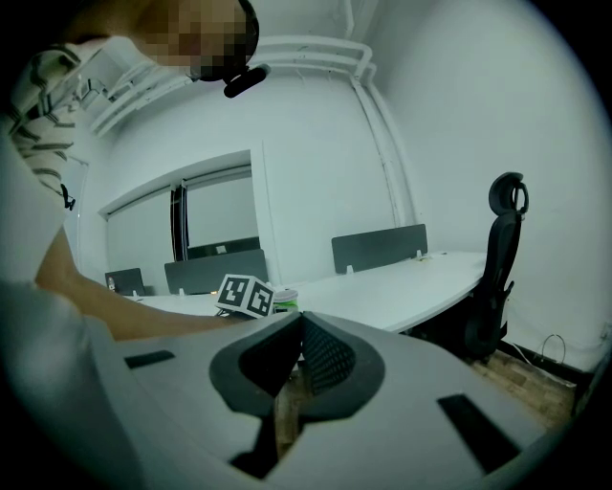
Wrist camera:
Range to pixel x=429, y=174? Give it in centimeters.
Around 90.4 cm.

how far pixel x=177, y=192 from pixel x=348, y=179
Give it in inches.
Around 61.5 in.

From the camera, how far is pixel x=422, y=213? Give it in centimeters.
Around 100.6 cm.

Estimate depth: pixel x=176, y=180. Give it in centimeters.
Around 102.0 cm.

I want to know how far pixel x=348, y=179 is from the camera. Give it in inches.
Around 41.0 in.

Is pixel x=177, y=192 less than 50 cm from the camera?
No.

